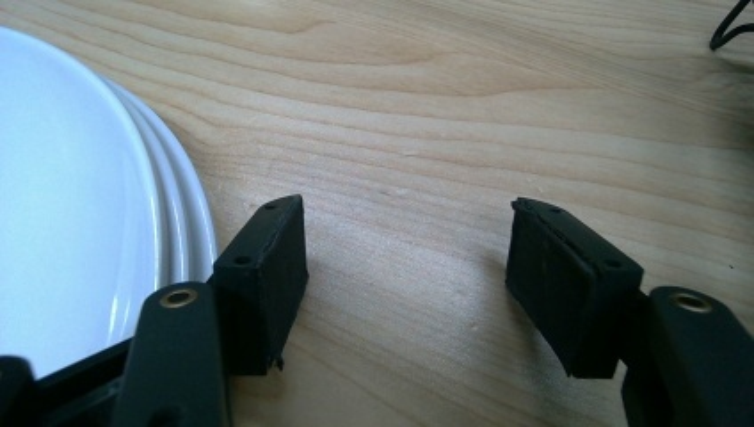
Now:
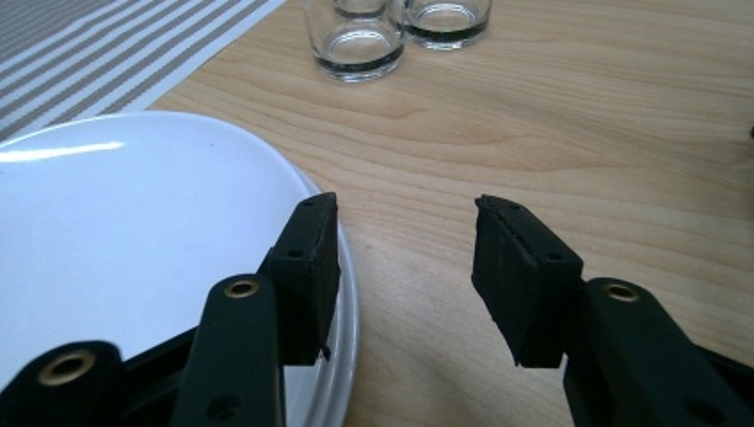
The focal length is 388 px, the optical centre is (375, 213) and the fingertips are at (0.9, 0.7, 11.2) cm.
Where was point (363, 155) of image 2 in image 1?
[247, 83]
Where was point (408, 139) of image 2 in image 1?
[307, 60]
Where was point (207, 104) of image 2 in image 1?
[23, 16]
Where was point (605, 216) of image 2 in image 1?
[553, 149]
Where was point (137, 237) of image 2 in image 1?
out of view
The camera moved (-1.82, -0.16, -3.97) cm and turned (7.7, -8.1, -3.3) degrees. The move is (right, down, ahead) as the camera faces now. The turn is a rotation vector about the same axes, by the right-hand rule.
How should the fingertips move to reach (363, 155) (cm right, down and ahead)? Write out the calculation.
Same point in image 1: (247, 83)
Lens distortion: small
Corrected for the turn = (247, 83) rotated by (-7.7, 8.1, 3.3) degrees = (314, 137)
Shift in x = 314 - 363 = -49 px
Pixels from centre = 314 - 375 = -61 px
Depth = (focal length × move right - pixels from centre × move ahead) / shift = (388 × (-1.82) - (-61) × (-3.97)) / (-49) = (-706.16 - 242.17) / (-49) = -948.33 / (-49) = 19.4 cm
Right of the camera = (x - centre x) × depth / focal length = (363 - 375) × 19.4 / 388 = -0.6 cm
Down from the camera = (y - centre y) × depth / focal length = (155 - 213) × 19.4 / 388 = -2.9 cm
Offset = (right, down, depth) - fingertips = (-0.6, -2.9, 19.4) - (0.9, 0.7, 11.2) = (-1.5, -3.6, 8.2) cm
Between the fingers? no
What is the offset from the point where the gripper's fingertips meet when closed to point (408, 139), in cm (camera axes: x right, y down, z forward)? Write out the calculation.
Same point in image 1: (307, 60)
Lens distortion: small
Corrected for the turn = (307, 60) rotated by (-7.7, 8.1, 3.3) degrees = (371, 117)
Shift in x = 371 - 408 = -37 px
Pixels from centre = 371 - 375 = -4 px
Depth = (focal length × move right - pixels from centre × move ahead) / shift = (388 × (-1.82) - (-4) × (-3.97)) / (-37) = (-706.16 - 15.88) / (-37) = -722.04 / (-37) = 19.5 cm
Right of the camera = (x - centre x) × depth / focal length = (408 - 375) × 19.5 / 388 = 1.7 cm
Down from the camera = (y - centre y) × depth / focal length = (139 - 213) × 19.5 / 388 = -3.7 cm
Offset = (right, down, depth) - fingertips = (1.7, -3.7, 19.5) - (0.9, 0.7, 11.2) = (0.8, -4.4, 8.3) cm
Between the fingers? no
